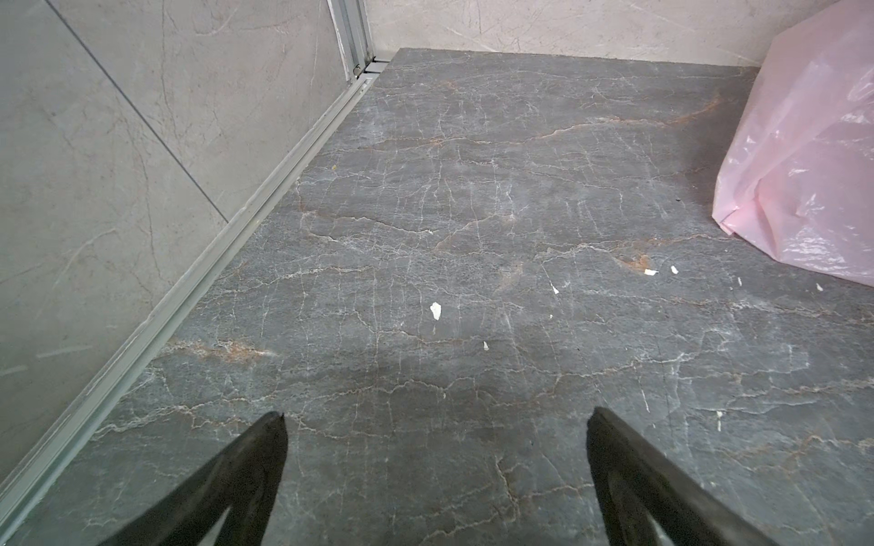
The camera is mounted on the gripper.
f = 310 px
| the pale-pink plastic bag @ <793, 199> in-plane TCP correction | right by 212 mm; up by 36 mm |
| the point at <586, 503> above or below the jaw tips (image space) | below |
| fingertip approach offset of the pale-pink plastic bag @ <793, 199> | 110 mm |
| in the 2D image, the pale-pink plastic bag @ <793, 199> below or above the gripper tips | above |
